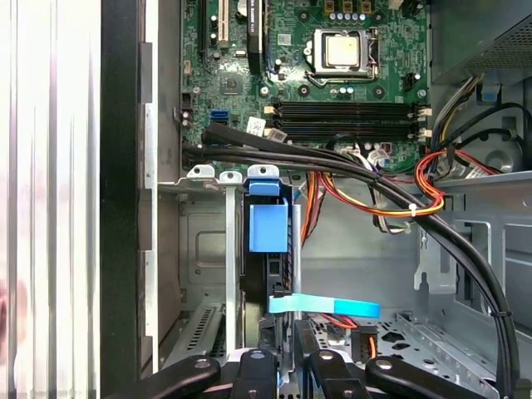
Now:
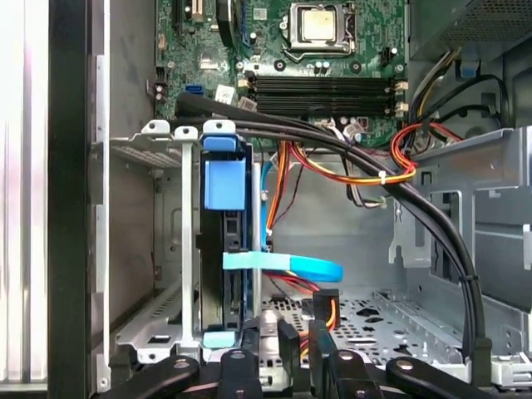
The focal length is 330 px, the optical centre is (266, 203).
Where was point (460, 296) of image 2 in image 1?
[491, 328]
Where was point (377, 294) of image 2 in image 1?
[400, 317]
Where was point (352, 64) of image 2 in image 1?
[375, 89]
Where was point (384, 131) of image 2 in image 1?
[407, 156]
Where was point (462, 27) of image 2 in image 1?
[488, 57]
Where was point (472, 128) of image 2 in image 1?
[493, 151]
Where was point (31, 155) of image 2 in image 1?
[57, 178]
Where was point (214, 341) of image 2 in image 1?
hidden
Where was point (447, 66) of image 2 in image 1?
[470, 93]
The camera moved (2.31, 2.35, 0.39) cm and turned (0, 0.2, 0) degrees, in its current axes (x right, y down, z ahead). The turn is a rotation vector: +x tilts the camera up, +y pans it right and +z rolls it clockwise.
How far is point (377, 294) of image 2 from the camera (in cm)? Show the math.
Same point in image 1: (400, 317)
Lens distortion: small
Without the rotation = (400, 317) rotated by (0, -0.2, 0) degrees = (399, 317)
Parallax in y = 317 - 294 = 23 px
Pixels from centre = 317 - 203 = 114 px
Depth = (focal length · move down - pixels from centre · move ahead) / parallax = (330 · 2.35 - 114 · 0.39) / 23 = (775.5 - 44.46) / 23 = 731.04 / 23 = 31.8 cm
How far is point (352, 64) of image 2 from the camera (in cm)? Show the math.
Same point in image 1: (375, 89)
Lens distortion: small
Without the rotation = (375, 89) rotated by (0, -0.2, 0) degrees = (374, 89)
Parallax in y = 89 - 64 = 25 px
Pixels from centre = 89 - 203 = -114 px
Depth = (focal length · move down - pixels from centre · move ahead) / parallax = (330 · 2.35 - (-114) · 0.39) / 25 = (775.5 - (-44.46)) / 25 = 819.96 / 25 = 32.8 cm
